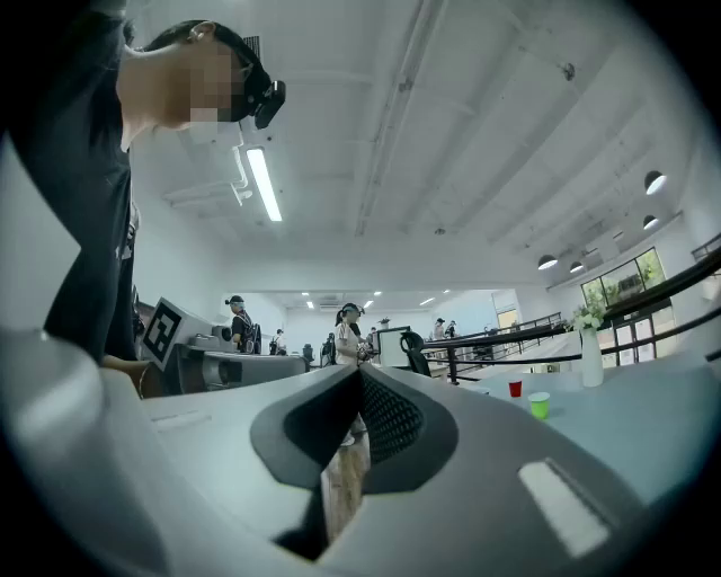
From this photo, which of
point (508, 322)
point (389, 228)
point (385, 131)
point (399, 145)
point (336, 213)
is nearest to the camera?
point (385, 131)

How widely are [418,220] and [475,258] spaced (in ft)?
7.053

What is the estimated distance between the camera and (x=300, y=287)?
3.369 meters

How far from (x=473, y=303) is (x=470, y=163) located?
4.722 metres

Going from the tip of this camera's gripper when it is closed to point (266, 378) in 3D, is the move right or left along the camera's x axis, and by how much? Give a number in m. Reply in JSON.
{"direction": "left", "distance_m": 0.086}

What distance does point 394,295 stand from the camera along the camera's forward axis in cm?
536.7

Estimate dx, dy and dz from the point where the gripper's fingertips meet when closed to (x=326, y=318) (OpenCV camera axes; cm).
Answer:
(-117.0, 112.3, 559.9)

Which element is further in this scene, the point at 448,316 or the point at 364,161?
the point at 448,316

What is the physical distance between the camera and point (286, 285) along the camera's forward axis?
3331 millimetres

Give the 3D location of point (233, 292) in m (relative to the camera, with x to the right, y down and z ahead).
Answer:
(-2.707, 0.181, 3.160)

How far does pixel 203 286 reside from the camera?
2.517 m

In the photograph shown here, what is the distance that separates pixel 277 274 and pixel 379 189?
8.373ft

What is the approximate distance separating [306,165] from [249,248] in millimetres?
2302

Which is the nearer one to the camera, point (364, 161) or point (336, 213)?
point (364, 161)

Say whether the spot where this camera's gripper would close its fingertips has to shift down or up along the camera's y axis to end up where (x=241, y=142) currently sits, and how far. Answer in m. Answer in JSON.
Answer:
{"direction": "up", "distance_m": 1.578}

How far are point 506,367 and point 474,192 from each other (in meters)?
4.022

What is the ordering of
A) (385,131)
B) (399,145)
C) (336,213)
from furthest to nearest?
1. (336,213)
2. (399,145)
3. (385,131)

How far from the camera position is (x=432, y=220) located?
3684 millimetres

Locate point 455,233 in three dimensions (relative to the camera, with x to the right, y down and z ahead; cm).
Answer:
(257.5, -135.9, 418.3)

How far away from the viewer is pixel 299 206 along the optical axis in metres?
2.928

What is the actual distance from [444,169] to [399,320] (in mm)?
4560

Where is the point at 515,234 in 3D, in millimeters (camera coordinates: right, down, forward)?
(4494, -1424, 3852)

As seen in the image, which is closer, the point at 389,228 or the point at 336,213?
the point at 336,213

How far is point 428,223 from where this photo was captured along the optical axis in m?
3.689

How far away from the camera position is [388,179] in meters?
2.675

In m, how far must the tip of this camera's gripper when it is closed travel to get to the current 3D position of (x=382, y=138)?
2.461

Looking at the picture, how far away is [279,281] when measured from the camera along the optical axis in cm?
333.0
